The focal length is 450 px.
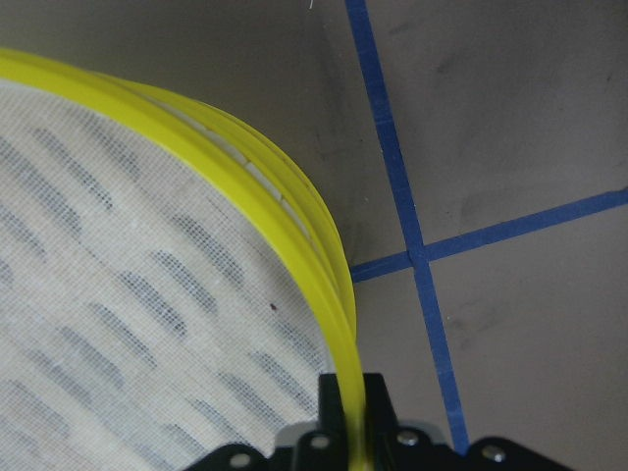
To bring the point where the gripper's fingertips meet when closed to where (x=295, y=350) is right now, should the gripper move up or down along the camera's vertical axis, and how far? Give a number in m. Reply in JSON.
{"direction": "up", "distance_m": 0.019}

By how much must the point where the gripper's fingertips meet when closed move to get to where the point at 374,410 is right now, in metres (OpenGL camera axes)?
(0.005, 0.008, 0.028)

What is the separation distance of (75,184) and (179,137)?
0.06 metres

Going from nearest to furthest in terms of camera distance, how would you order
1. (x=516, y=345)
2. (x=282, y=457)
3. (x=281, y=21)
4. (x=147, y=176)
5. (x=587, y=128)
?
(x=282, y=457), (x=147, y=176), (x=281, y=21), (x=587, y=128), (x=516, y=345)

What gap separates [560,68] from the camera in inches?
9.56

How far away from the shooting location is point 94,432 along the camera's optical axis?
0.17m

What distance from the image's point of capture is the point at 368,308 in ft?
0.86

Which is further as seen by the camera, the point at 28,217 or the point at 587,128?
the point at 587,128

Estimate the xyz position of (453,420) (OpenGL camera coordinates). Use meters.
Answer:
(0.083, -0.116, -0.280)

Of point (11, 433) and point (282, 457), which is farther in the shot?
point (11, 433)

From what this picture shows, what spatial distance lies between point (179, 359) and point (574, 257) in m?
0.23

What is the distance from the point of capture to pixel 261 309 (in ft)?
0.51

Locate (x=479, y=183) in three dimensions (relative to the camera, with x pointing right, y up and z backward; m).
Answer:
(0.089, 0.027, -0.252)

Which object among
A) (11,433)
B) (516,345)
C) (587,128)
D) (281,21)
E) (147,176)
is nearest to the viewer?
(147,176)

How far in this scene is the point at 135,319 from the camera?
0.16 m

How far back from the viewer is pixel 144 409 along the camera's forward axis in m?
0.17

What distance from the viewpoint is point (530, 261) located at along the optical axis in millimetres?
263

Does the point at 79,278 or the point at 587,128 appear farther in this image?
the point at 587,128

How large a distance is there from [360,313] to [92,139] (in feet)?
0.56

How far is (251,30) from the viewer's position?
0.753ft

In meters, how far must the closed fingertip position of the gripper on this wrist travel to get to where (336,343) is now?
0.04

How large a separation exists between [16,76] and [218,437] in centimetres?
13.5

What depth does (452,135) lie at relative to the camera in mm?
246

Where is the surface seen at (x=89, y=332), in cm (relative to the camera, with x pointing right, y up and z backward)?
(-8.2, -3.6, -16.1)

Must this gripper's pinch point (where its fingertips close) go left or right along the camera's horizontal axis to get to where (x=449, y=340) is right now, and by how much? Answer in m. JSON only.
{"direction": "right", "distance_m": 0.066}

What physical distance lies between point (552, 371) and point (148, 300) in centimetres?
24.4
